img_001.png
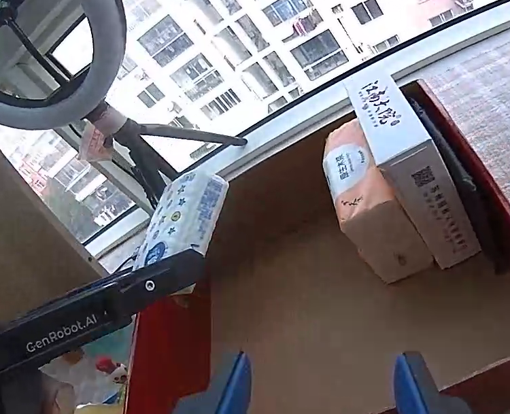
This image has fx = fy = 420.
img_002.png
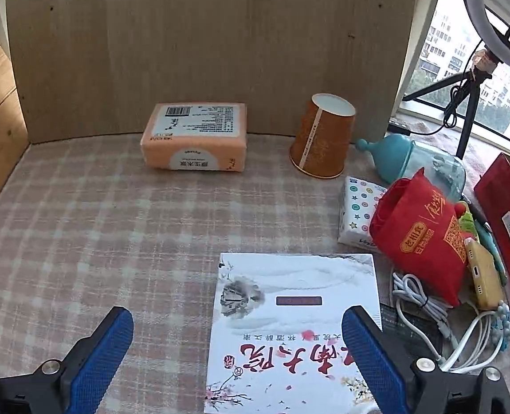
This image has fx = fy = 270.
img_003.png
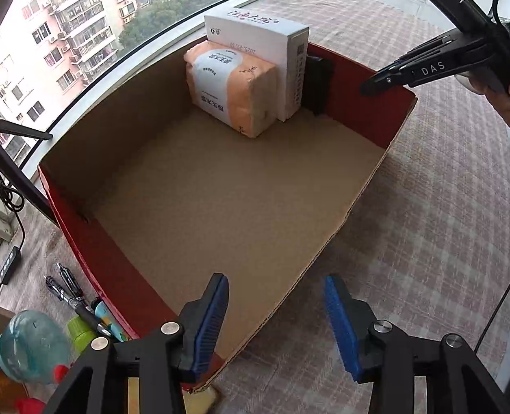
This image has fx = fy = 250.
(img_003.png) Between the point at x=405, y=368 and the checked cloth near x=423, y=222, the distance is 23cm.
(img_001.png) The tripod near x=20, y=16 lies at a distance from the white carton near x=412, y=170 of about 46cm.
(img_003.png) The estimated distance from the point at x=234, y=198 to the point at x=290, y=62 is 15cm.
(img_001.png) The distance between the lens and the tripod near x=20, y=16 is 40cm.
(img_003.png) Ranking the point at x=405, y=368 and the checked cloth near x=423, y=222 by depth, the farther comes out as the checked cloth near x=423, y=222.
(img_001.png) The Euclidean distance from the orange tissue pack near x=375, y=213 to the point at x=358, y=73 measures 33cm.
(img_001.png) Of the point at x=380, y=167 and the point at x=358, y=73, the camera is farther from the point at x=358, y=73.
